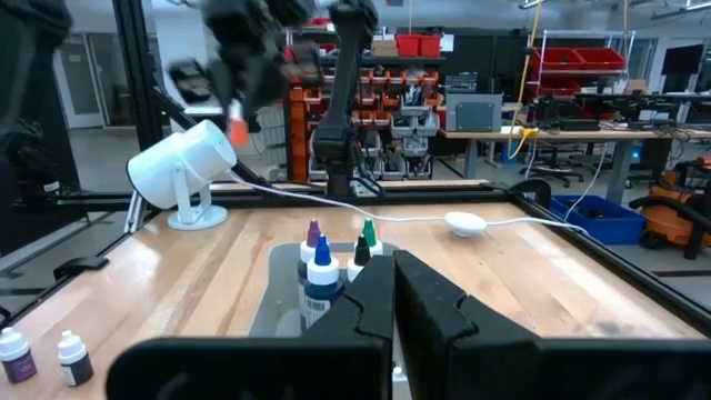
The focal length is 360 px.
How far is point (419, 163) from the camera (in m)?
2.308
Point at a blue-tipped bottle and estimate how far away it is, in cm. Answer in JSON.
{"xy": [324, 282], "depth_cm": 30.3}
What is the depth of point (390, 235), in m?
0.604
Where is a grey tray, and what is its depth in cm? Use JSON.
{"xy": [278, 321], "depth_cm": 37.2}
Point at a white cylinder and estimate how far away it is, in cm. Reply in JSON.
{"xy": [198, 149], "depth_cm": 59.7}
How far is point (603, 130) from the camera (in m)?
2.423
